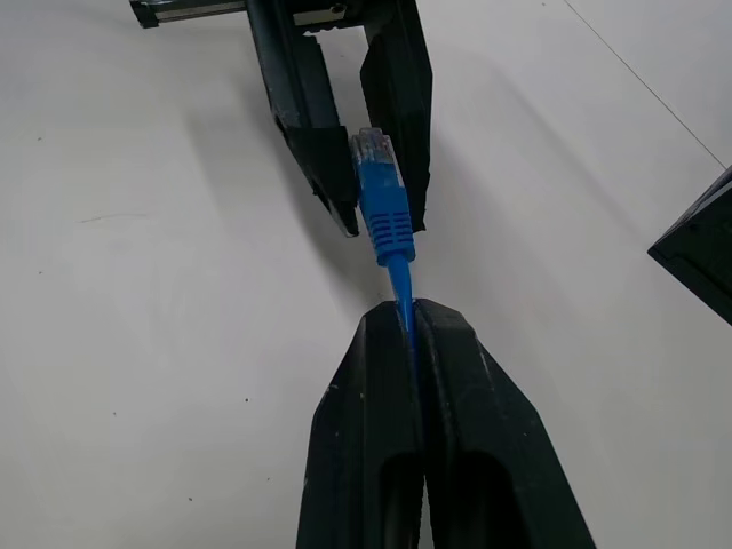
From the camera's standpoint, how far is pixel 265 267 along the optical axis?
0.16 metres

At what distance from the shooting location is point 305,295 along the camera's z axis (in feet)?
0.52

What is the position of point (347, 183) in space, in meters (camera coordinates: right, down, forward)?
(-0.004, -0.025, 0.126)

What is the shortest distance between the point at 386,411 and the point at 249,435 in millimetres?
81

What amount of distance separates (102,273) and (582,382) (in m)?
0.17

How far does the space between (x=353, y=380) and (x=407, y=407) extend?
11mm

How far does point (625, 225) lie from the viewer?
22.0 cm

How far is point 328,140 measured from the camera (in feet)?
0.41

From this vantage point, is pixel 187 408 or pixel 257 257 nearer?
pixel 187 408

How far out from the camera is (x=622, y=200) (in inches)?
9.04

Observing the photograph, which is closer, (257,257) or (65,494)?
(65,494)

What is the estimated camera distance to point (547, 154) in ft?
0.76

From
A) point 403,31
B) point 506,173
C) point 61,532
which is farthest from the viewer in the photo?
point 506,173

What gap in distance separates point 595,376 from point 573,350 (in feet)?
0.04

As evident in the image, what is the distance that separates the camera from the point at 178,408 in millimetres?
131

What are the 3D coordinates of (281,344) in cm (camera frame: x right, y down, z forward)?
(-2.6, 2.3, 14.8)

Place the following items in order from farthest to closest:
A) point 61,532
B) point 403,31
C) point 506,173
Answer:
point 506,173 > point 403,31 > point 61,532

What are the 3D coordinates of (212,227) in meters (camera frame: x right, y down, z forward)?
(-0.054, -0.017, 0.165)

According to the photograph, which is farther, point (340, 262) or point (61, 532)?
point (340, 262)

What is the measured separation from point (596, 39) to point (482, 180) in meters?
0.19

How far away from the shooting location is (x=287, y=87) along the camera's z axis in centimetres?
12.4

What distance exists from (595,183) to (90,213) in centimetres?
23.0

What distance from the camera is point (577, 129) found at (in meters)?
0.25
